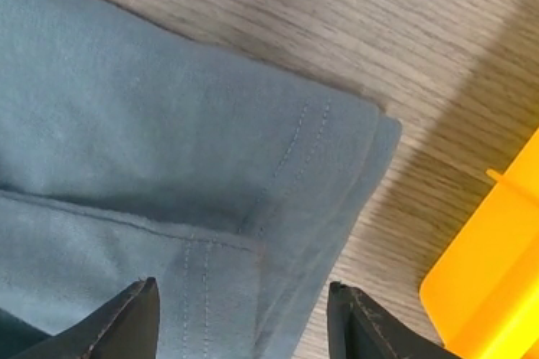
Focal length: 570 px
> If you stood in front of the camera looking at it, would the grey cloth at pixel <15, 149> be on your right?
Yes.
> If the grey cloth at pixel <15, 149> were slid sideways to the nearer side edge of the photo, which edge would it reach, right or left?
Left.
